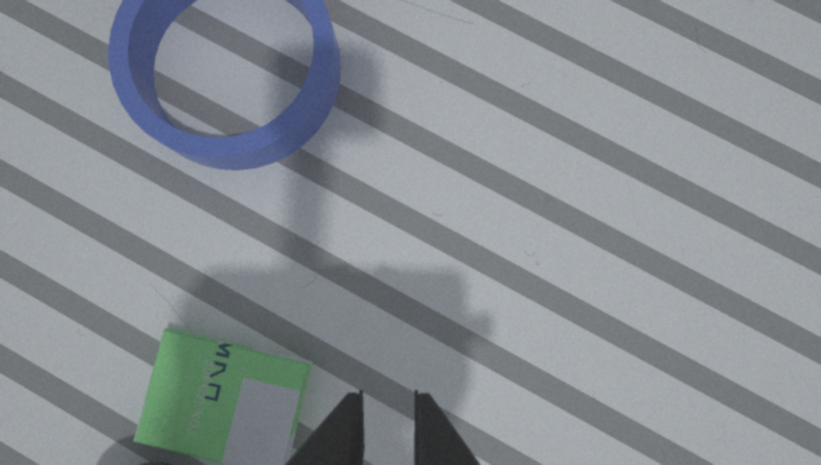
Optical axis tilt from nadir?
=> About 7°
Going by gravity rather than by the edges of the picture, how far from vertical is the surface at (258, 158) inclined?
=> About 0°
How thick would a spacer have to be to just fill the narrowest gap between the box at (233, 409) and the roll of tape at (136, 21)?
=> About 7.1cm
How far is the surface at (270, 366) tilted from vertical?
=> About 90°
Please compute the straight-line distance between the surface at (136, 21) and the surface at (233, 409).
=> About 16.4cm
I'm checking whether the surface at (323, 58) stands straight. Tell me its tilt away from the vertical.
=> About 90°
